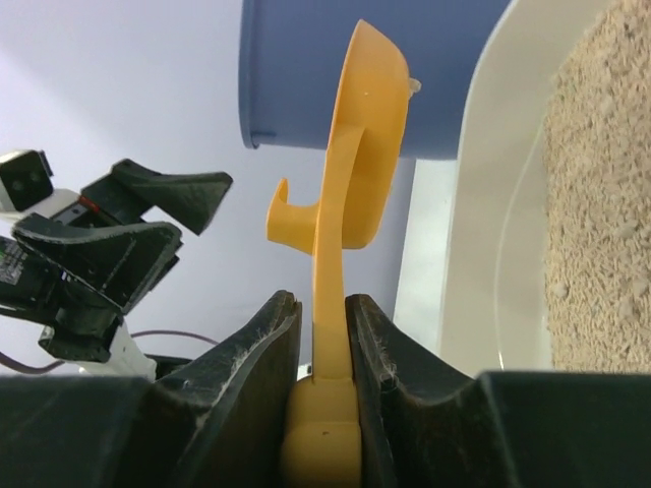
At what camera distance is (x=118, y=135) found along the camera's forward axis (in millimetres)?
866

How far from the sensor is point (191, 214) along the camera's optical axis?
0.41 m

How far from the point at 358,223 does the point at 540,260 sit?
228mm

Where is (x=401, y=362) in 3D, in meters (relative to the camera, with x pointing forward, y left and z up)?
(0.084, -0.015, -0.023)

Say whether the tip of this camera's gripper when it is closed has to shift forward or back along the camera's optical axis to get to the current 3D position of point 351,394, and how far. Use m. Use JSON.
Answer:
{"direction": "back", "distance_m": 0.056}

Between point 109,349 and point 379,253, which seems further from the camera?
point 379,253

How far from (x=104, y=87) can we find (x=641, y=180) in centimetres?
90.7

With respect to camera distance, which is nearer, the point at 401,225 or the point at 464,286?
the point at 464,286

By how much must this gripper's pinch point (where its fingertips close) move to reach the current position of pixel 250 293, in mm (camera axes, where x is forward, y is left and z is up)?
(753, 151, -82)

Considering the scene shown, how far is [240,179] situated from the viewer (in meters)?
0.89

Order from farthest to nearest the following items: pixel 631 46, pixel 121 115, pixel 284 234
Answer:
pixel 121 115 > pixel 631 46 > pixel 284 234

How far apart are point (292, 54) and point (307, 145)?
0.11 m

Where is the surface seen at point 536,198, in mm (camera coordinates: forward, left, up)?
(350, -169, 36)

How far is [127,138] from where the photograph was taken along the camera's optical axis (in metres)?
0.87

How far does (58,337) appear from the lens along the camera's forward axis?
43.8 centimetres

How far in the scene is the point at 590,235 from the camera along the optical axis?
0.904ft

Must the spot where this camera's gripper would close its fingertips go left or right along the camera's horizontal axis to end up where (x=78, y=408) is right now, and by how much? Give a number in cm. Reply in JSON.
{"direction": "left", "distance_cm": 1.6}

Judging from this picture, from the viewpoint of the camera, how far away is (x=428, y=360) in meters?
0.09

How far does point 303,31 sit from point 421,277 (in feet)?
1.42

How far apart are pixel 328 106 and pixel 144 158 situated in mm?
575

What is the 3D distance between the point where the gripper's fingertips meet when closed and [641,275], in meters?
0.19

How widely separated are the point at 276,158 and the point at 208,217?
19.85 inches

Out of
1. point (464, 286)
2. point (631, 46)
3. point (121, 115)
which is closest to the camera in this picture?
point (631, 46)

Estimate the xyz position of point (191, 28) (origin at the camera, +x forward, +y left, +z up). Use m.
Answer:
(0.860, 0.262, 0.421)

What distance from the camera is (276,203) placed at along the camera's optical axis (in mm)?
164

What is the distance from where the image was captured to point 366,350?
3.67 inches

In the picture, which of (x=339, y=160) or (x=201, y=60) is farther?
(x=201, y=60)
